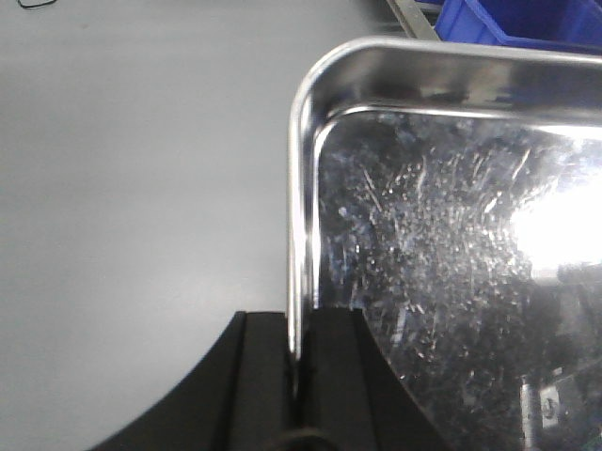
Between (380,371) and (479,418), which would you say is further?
(479,418)

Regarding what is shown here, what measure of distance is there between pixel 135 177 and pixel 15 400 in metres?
0.636

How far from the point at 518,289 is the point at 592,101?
0.265ft

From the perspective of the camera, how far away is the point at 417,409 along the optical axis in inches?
3.03

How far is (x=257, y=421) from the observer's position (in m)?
0.077

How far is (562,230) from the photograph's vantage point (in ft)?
0.536

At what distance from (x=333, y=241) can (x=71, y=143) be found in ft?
4.981

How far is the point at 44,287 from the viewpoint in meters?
1.020

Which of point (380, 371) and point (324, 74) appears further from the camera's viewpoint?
point (324, 74)

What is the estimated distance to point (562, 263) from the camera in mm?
159

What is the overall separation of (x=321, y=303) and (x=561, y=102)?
0.115m

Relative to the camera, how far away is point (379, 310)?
14.6cm

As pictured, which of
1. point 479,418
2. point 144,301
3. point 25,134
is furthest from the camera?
point 25,134

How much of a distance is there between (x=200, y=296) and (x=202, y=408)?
3.712 feet

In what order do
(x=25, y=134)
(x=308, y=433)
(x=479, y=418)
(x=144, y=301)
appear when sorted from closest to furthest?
(x=308, y=433), (x=479, y=418), (x=144, y=301), (x=25, y=134)

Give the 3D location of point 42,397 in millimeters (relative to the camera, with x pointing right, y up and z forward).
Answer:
(-561, -442, 1062)

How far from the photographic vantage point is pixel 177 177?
1.432 m

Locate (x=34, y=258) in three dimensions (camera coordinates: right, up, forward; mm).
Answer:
(-599, -130, 1098)

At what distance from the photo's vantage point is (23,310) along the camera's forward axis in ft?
3.385

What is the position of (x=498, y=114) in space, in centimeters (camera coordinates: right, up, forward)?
(7.6, 3.3, 17.1)

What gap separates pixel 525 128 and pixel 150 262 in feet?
3.314

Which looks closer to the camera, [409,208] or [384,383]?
[384,383]

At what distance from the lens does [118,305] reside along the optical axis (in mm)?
1003
